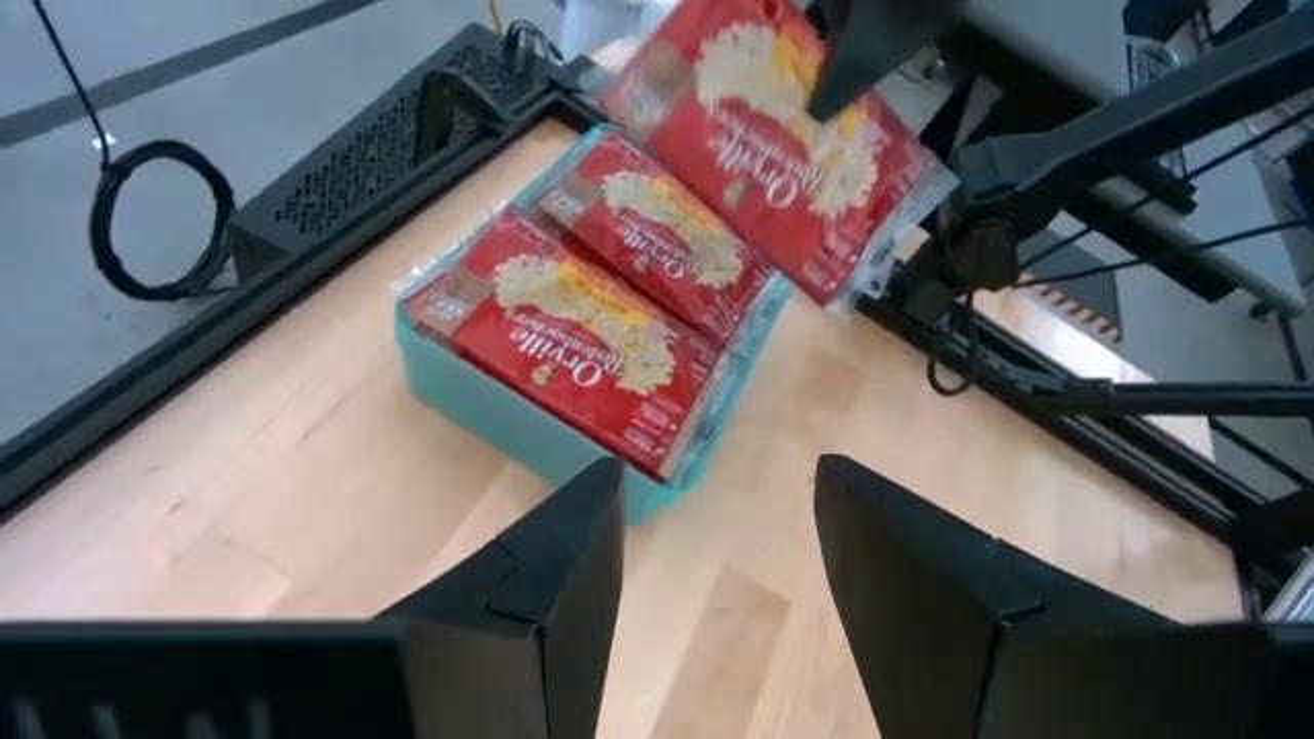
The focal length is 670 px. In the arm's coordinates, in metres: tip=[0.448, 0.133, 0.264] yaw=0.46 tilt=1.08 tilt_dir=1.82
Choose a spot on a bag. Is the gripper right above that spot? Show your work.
Bag: pixel (770, 134)
Where the gripper would land: below the image
Gap right in the image ≈ 0.068 m
Gap up in the image ≈ 0.246 m
Image right, in the arm's axes = (cos(yaw), sin(yaw)) = (cos(0.46), sin(0.46)) = (0.896, 0.444)
Image up, in the arm's axes = (-sin(yaw), cos(yaw)) = (-0.444, 0.896)
Move = gap right · image right + gap up · image up = 0.068 · (0.896, 0.444) + 0.246 · (-0.444, 0.896) = (-0.048, 0.251) m
New position = tip + move = (0.448, 0.133) + (-0.048, 0.251) = (0.400, 0.384) m
Distance to move = √((-0.048)² + 0.251²) = 0.256 m
Lined up (within 0.02 m)? 0.256 ≥ 0.02, so no
